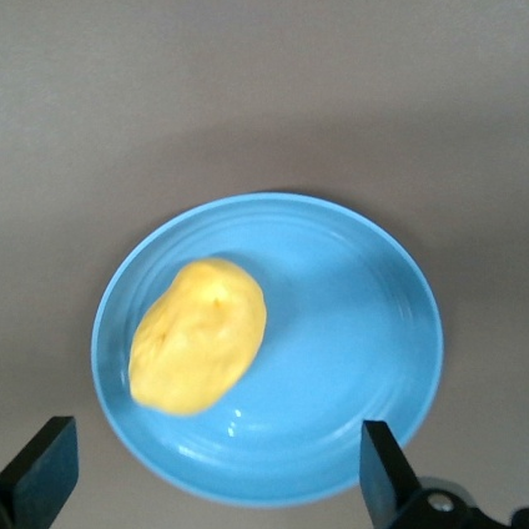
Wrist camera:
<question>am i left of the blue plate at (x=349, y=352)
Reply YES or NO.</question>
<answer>YES</answer>
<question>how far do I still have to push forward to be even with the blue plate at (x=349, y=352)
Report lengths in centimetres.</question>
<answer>12.6 centimetres</answer>
